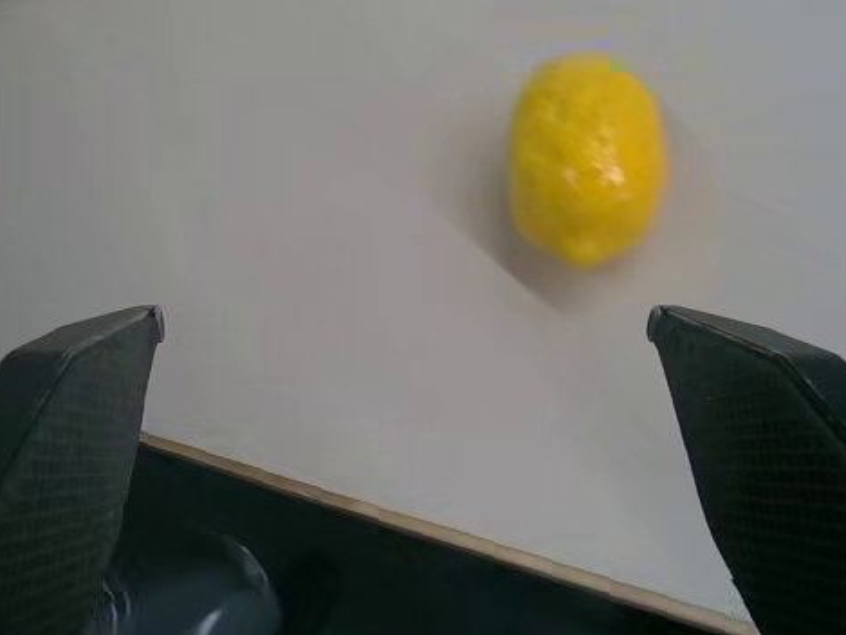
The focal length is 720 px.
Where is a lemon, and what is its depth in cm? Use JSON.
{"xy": [588, 161], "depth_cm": 21.2}
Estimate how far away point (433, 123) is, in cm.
28.7
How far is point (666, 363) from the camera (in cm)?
10.0
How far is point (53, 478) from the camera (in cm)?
6.8
